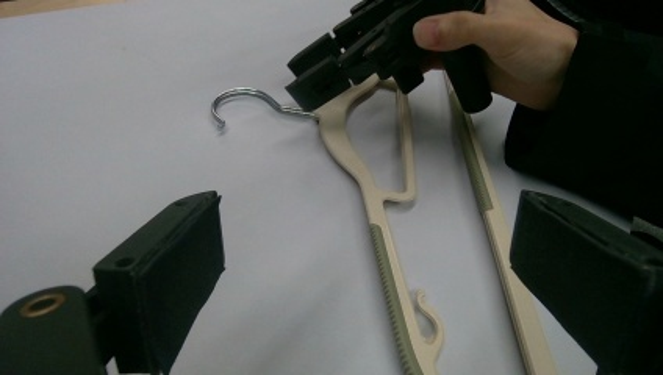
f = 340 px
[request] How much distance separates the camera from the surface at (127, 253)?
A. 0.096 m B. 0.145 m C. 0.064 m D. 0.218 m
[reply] C
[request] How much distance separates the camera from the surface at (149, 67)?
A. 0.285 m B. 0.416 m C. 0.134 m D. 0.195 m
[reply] A
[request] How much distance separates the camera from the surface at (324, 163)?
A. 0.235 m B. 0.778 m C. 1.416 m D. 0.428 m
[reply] A
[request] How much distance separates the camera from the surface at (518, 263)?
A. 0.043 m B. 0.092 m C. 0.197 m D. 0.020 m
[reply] B
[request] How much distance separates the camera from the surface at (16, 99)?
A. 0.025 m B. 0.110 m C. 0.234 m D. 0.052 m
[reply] C
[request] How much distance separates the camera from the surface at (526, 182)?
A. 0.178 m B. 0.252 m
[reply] B
